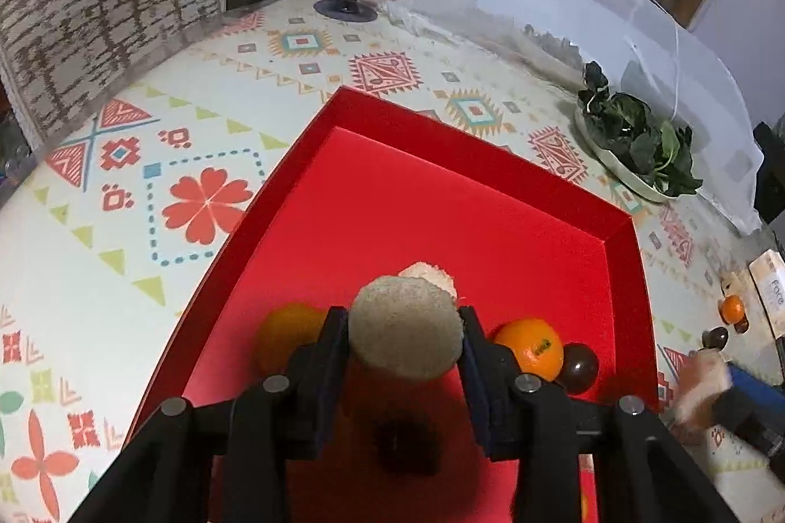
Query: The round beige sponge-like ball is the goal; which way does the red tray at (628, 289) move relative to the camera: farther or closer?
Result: closer
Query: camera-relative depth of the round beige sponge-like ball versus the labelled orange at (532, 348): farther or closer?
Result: closer
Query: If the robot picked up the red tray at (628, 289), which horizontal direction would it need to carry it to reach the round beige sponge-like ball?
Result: left
